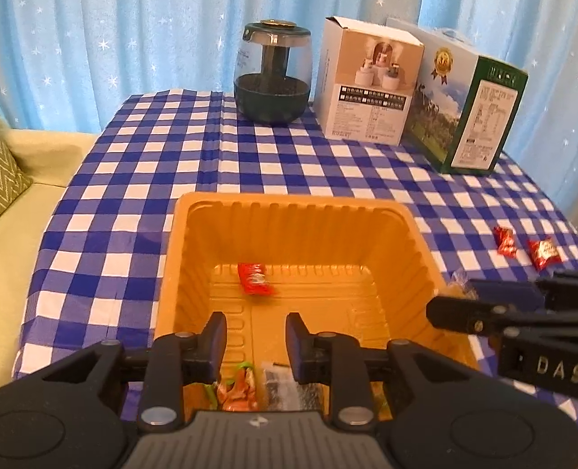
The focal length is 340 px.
1. From where this photo was taken, how far away is the white box at (370, 79)? Tell me briefly.
It's 0.456 metres away.
2. Distance of the surface at (165, 135) from the lens? Tell me briefly.
0.464 metres from the camera.
3. In the actual world, the dark green jar at (272, 73) is how far from the dark packet at (278, 385)? Tell me briefly.
~0.446 metres
